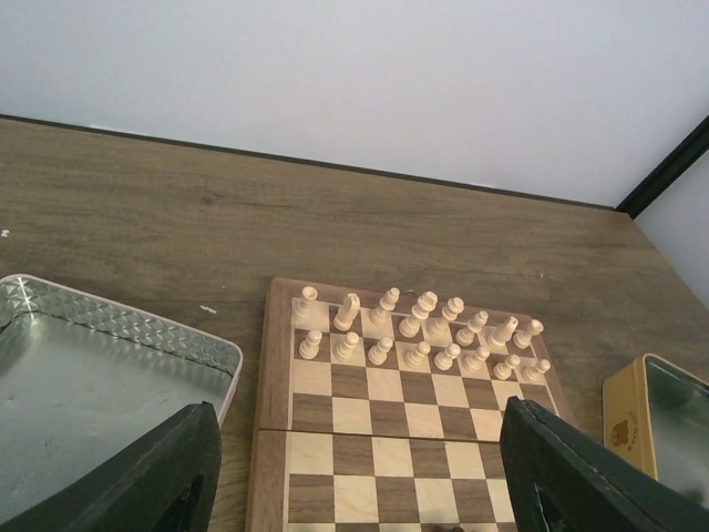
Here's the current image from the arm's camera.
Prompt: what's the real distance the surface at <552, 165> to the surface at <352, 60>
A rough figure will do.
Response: About 40 cm.

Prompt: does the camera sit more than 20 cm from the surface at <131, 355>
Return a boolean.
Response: true

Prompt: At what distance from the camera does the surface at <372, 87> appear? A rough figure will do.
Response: Roughly 55 cm from the viewpoint.

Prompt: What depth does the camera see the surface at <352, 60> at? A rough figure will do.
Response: Maybe 51 cm.

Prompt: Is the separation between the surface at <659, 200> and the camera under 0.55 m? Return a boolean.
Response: false

